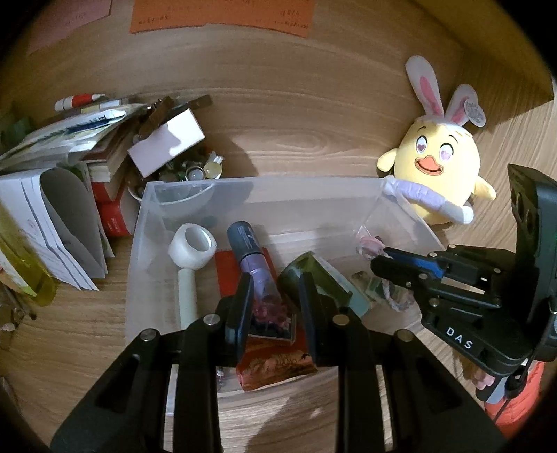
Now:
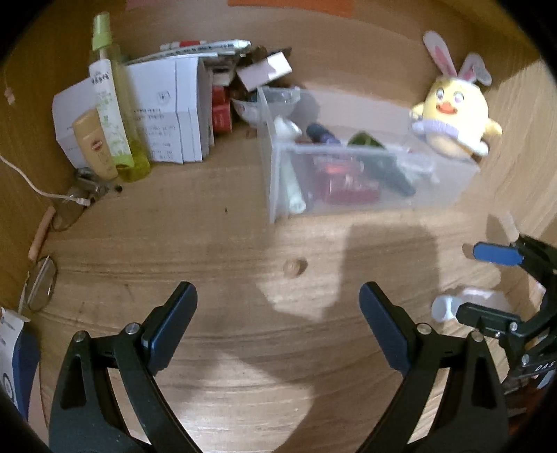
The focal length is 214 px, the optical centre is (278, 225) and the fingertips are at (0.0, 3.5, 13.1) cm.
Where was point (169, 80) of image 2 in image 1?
[26, 206]
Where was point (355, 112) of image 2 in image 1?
[299, 196]
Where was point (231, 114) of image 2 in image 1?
[129, 209]
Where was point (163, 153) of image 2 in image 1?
[60, 276]
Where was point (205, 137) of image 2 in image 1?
[99, 252]
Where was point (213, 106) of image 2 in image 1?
[100, 209]
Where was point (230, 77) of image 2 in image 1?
[114, 165]
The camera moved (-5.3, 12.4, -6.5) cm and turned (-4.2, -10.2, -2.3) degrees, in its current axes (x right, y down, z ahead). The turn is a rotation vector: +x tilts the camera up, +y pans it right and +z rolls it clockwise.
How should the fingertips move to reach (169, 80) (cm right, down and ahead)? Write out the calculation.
Match in image 1: (26, 206)
Lens distortion: too large to triangulate
Estimated depth: about 16.2 cm
Right of the camera: about -11.2 cm
Down from the camera: about -15.0 cm
From the fingertips = (right, down, depth) - fingertips = (-11.2, -15.0, 16.2) - (0.0, 3.5, 13.1) = (-11.2, -18.5, 3.1) cm
Would the fingertips close on that exact spot? no
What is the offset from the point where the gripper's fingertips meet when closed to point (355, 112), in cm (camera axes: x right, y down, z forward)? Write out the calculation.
Match in image 1: (299, 196)
Lens distortion: too large to triangulate
Estimated depth: about 26.6 cm
Right of the camera: about 11.3 cm
Down from the camera: about -16.5 cm
From the fingertips = (right, down, depth) - fingertips = (11.3, -16.5, 26.6) - (0.0, 3.5, 13.1) = (11.3, -20.0, 13.5) cm
Would the fingertips close on that exact spot? no
